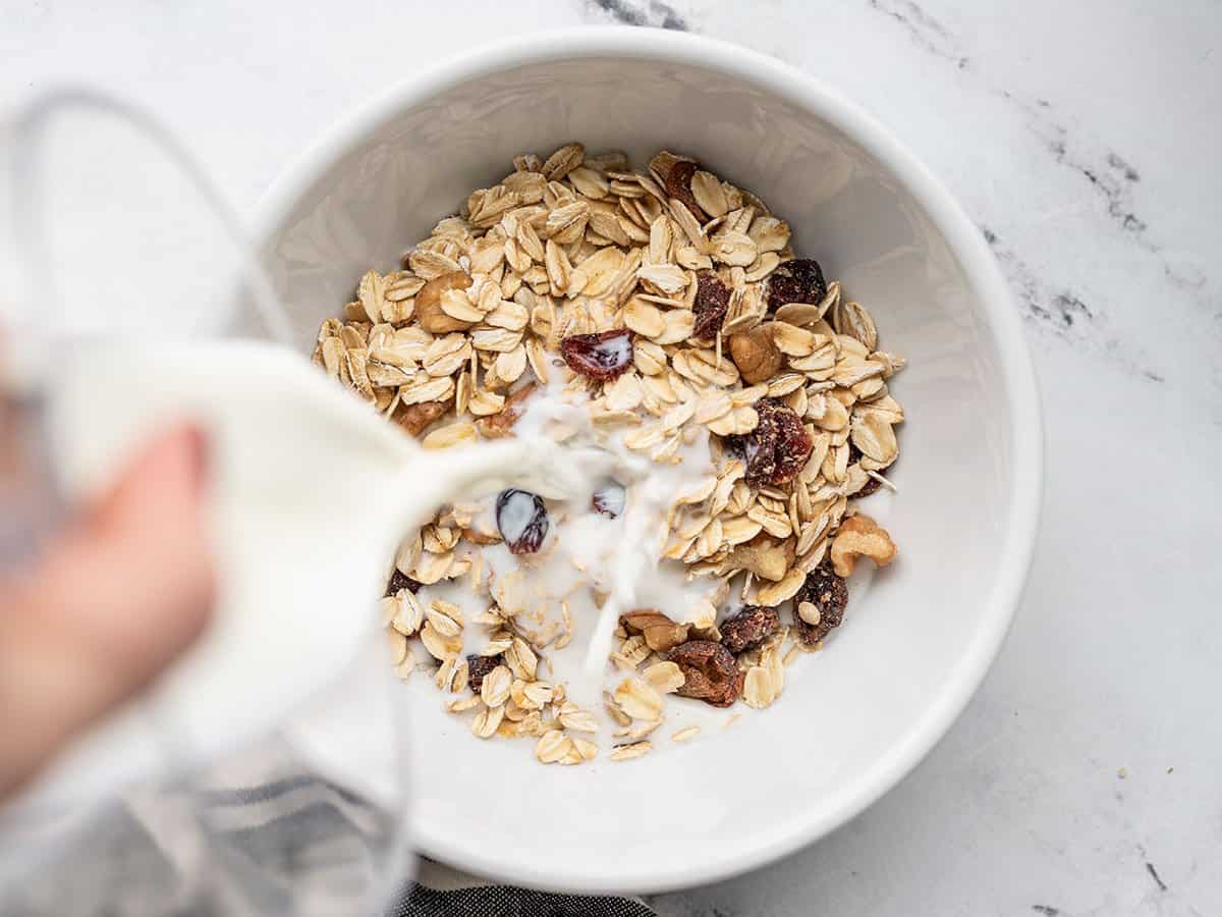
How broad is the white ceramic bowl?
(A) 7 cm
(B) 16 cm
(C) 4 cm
B
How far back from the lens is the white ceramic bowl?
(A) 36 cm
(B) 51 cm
A
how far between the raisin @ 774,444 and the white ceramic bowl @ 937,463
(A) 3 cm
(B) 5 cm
A
